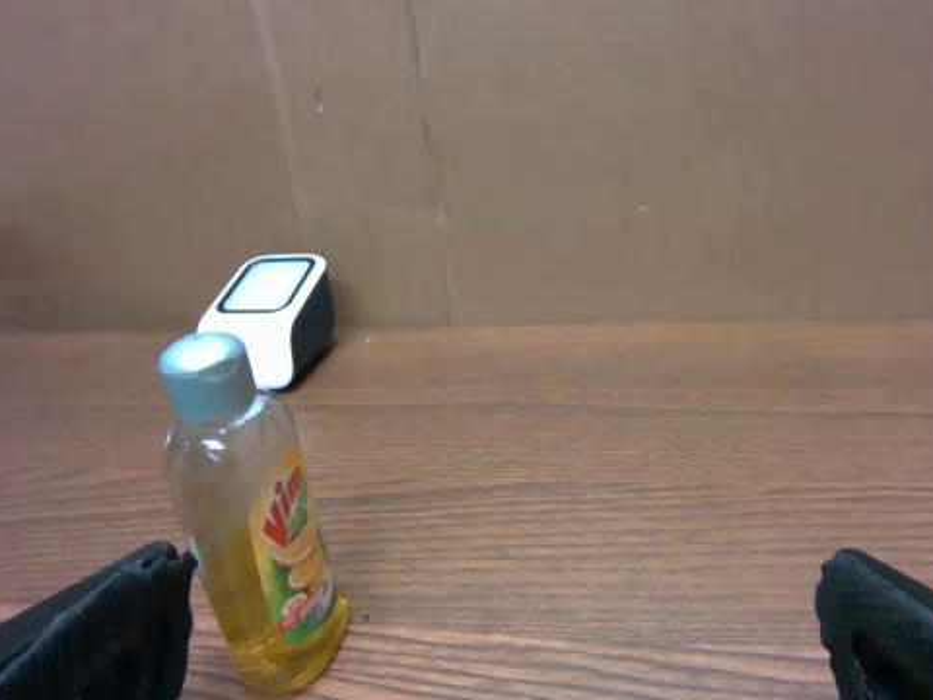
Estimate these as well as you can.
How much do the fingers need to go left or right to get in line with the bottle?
Left by 11.0 centimeters
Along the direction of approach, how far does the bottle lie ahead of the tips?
12.9 centimeters
